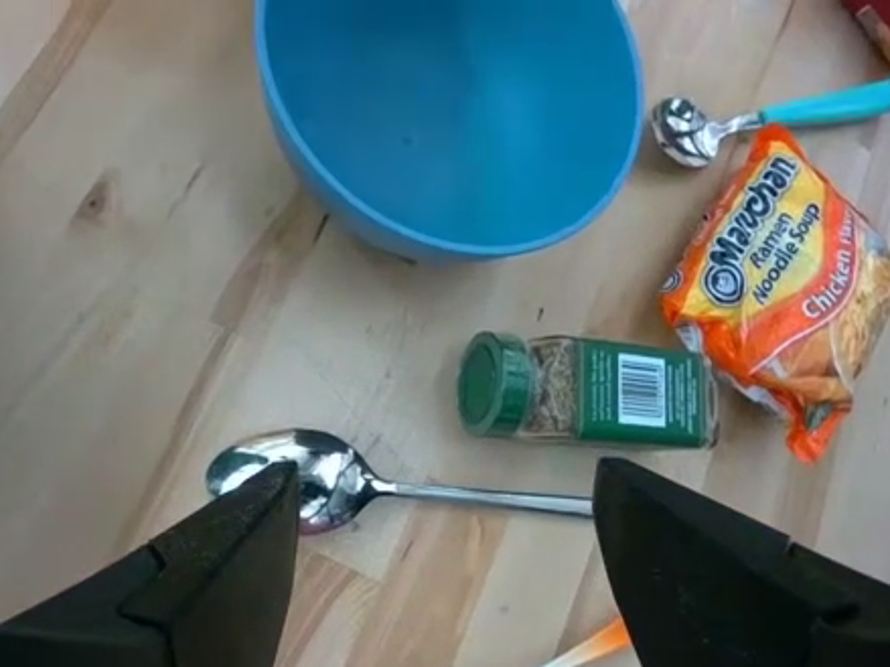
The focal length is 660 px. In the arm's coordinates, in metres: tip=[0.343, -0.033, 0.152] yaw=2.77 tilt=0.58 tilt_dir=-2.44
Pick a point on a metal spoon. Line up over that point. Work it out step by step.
Metal spoon: pixel (341, 485)
Going straight down, the gripper lands at: (296, 477)
Error right in the picture ≈ 0.017 m
Error up in the picture ≈ -0.003 m
Picture right, in the arm's axes = (cos(yaw), sin(yaw)) = (cos(2.77), sin(2.77)) = (-0.932, 0.363)
Picture up, in the arm's axes = (-sin(yaw), cos(yaw)) = (-0.363, -0.932)
Move = error right × picture right + error up × picture up = 0.017 × (-0.932, 0.363) + (-0.003) × (-0.363, -0.932) = (-0.015, 0.009) m
New position = tip + move = (0.343, -0.033) + (-0.015, 0.009) = (0.328, -0.024) m
Length of the move = √((-0.015)² + 0.009²) = 0.017 m
Lined up before moving (within 0.02 m)? 0.017 < 0.02, so yes
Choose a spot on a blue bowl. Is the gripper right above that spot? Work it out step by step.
Blue bowl: pixel (455, 104)
Going straight down, the gripper lands at: (296, 477)
Error right in the picture ≈ 0.068 m
Error up in the picture ≈ 0.170 m
Picture right, in the arm's axes = (cos(yaw), sin(yaw)) = (cos(2.77), sin(2.77)) = (-0.932, 0.363)
Picture up, in the arm's axes = (-sin(yaw), cos(yaw)) = (-0.363, -0.932)
Move = error right × picture right + error up × picture up = 0.068 × (-0.932, 0.363) + 0.170 × (-0.363, -0.932) = (-0.125, -0.134) m
New position = tip + move = (0.343, -0.033) + (-0.125, -0.134) = (0.218, -0.167) m
Length of the move = √((-0.125)² + (-0.134)²) = 0.183 m
Lined up (within 0.02 m)? 0.183 ≥ 0.02, so no
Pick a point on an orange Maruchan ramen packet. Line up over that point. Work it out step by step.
Orange Maruchan ramen packet: pixel (783, 286)
Going straight down, the gripper lands at: (296, 477)
Error right in the picture ≈ 0.222 m
Error up in the picture ≈ 0.089 m
Picture right, in the arm's axes = (cos(yaw), sin(yaw)) = (cos(2.77), sin(2.77)) = (-0.932, 0.363)
Picture up, in the arm's axes = (-sin(yaw), cos(yaw)) = (-0.363, -0.932)
Move = error right × picture right + error up × picture up = 0.222 × (-0.932, 0.363) + 0.089 × (-0.363, -0.932) = (-0.239, -0.002) m
New position = tip + move = (0.343, -0.033) + (-0.239, -0.002) = (0.104, -0.035) m
Length of the move = √((-0.239)² + (-0.002)²) = 0.239 m
Lined up before moving (within 0.02 m)? 0.239 ≥ 0.02, so no
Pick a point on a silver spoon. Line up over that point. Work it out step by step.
Silver spoon: pixel (690, 134)
Going straight down, the gripper lands at: (296, 477)
Error right in the picture ≈ 0.197 m
Error up in the picture ≈ 0.173 m
Picture right, in the arm's axes = (cos(yaw), sin(yaw)) = (cos(2.77), sin(2.77)) = (-0.932, 0.363)
Picture up, in the arm's axes = (-sin(yaw), cos(yaw)) = (-0.363, -0.932)
Move = error right × picture right + error up × picture up = 0.197 × (-0.932, 0.363) + 0.173 × (-0.363, -0.932) = (-0.246, -0.090) m
New position = tip + move = (0.343, -0.033) + (-0.246, -0.090) = (0.097, -0.123) m
Length of the move = √((-0.246)² + (-0.090)²) = 0.262 m
Lined up before moving (within 0.02 m)? 0.262 ≥ 0.02, so no
